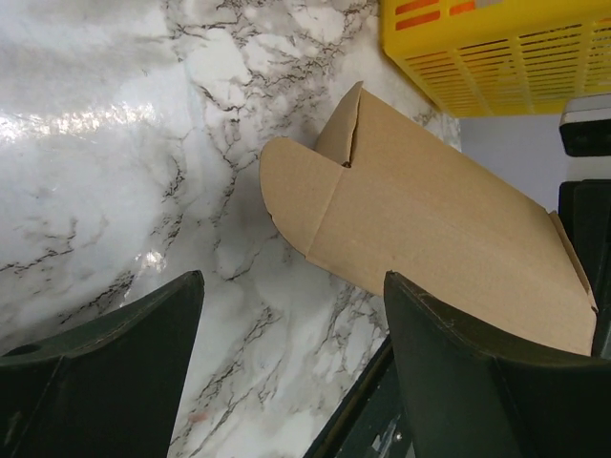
- Is the yellow basket at (487, 57) on the left or right of the gripper as seen in the photo?
A) right B) left
- A
- Is the plain brown cardboard paper box at (385, 197) on the left or right of the gripper as seen in the photo?
A) right B) left
- A
- please estimate depth for the yellow basket at (487, 57)
A) 9.1 cm B) 67.0 cm C) 34.4 cm D) 17.7 cm
- C
